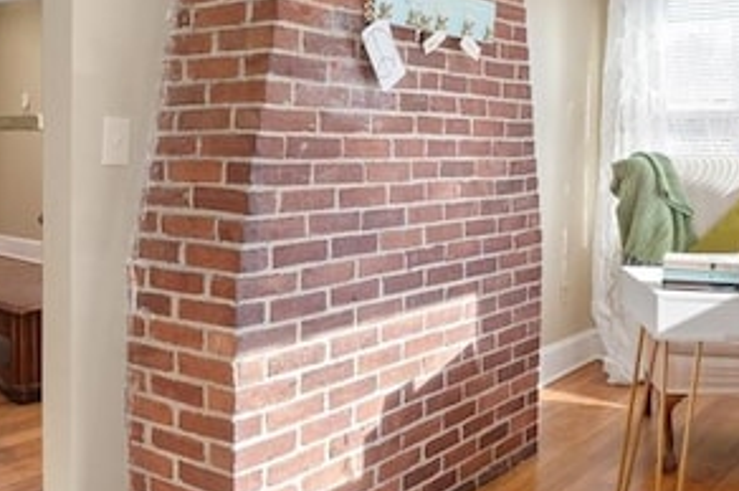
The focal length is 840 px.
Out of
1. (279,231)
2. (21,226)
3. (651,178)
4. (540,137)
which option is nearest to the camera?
(279,231)

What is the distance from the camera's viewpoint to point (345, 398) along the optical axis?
2.32 m

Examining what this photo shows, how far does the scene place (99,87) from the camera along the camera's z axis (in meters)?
2.08

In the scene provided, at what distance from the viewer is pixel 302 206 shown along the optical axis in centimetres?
211

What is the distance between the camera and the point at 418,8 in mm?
2354

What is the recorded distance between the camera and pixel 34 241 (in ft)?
24.7

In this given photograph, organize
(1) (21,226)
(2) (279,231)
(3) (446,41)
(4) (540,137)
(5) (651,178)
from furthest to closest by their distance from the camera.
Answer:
(1) (21,226) > (4) (540,137) > (5) (651,178) > (3) (446,41) > (2) (279,231)

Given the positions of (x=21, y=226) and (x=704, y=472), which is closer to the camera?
(x=704, y=472)

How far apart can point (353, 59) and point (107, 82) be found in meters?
0.63

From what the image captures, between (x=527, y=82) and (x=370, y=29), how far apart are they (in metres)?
0.96

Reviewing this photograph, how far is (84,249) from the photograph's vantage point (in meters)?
2.11

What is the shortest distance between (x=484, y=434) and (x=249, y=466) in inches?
42.8

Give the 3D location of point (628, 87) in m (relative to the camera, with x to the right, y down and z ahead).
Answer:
(1.28, -0.78, 4.00)

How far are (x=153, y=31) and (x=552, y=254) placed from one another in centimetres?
245

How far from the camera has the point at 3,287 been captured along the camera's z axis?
4.36 meters

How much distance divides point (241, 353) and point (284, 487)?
1.28ft

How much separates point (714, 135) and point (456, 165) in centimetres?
190

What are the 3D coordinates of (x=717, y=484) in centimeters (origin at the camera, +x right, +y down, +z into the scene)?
(119, 81, 287)

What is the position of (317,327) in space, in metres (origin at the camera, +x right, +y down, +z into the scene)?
(-0.13, 0.21, 2.20)

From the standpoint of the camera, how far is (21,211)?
302 inches

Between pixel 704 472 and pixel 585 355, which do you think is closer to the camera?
pixel 704 472

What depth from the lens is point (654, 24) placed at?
394 centimetres
